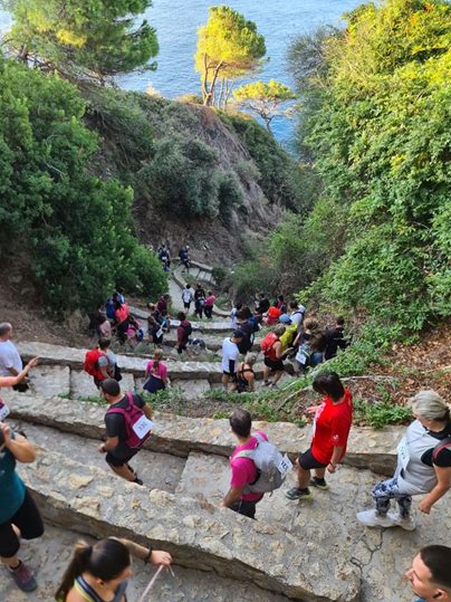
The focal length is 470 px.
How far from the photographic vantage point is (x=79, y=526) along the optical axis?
4.42 meters

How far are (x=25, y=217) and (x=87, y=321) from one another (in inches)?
124

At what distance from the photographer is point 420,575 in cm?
253

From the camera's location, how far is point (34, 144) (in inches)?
482

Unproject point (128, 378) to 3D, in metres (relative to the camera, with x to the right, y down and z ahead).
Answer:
(-1.97, 1.57, 9.59)

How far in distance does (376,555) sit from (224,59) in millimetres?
39881

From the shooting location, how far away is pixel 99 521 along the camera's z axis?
422 cm

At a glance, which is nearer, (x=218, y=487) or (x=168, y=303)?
(x=218, y=487)

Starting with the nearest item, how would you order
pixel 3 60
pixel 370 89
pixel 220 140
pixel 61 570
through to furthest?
pixel 61 570 < pixel 370 89 < pixel 3 60 < pixel 220 140

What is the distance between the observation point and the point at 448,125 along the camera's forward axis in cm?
832

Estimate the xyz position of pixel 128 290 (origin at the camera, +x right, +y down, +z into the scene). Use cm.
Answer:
(-325, -33, 1586)

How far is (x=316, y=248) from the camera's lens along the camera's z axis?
14.8 meters

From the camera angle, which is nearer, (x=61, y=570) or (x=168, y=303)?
(x=61, y=570)

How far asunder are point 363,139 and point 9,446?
9469mm

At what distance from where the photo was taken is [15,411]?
6587 millimetres

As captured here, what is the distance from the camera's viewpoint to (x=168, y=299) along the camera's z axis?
601 inches

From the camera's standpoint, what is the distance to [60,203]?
12826mm

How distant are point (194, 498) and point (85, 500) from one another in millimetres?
1231

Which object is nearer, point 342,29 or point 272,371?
point 272,371

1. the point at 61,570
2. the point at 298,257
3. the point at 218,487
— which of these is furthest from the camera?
the point at 298,257

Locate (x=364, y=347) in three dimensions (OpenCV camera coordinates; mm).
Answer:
(2166, 732, 7308)

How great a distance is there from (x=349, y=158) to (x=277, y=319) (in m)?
4.35

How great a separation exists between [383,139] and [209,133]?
24.9m
